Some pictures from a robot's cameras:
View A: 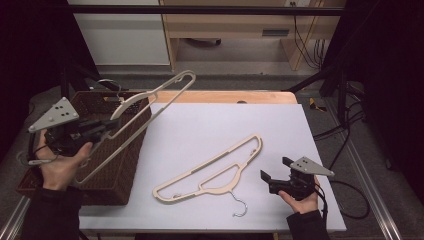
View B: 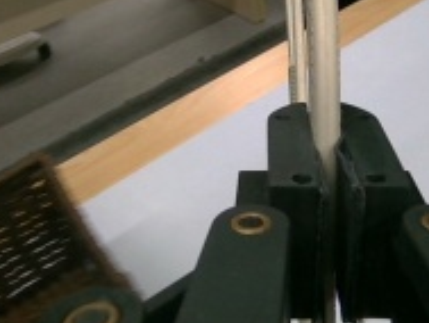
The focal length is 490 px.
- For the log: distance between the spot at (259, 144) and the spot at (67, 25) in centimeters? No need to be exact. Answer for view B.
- approx 182 centimetres
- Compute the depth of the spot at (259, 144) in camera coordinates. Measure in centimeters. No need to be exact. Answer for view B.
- It's roughly 53 centimetres from the lens.
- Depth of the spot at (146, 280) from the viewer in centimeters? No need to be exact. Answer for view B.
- The depth is 43 centimetres.
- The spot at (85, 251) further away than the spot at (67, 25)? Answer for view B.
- nope
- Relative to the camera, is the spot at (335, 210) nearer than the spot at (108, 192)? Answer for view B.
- yep
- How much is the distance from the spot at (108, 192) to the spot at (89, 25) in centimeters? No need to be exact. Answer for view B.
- Close to 174 centimetres.
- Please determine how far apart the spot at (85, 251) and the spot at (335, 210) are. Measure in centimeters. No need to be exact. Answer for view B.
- Around 37 centimetres.
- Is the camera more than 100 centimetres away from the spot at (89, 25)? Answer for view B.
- yep
